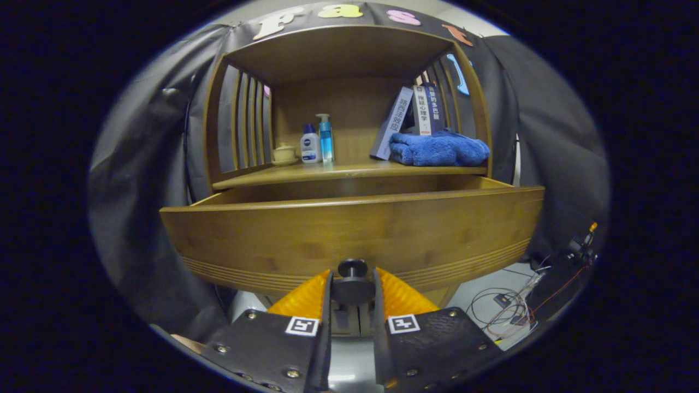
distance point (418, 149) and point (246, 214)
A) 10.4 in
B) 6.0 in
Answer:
A) 10.4 in
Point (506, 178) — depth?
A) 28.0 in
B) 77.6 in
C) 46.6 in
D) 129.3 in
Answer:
A) 28.0 in
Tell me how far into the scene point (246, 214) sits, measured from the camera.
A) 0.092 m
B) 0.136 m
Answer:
B) 0.136 m
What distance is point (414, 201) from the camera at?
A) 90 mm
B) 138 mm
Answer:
B) 138 mm
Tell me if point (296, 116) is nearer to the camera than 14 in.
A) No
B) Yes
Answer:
A) No
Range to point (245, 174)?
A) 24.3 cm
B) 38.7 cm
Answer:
B) 38.7 cm
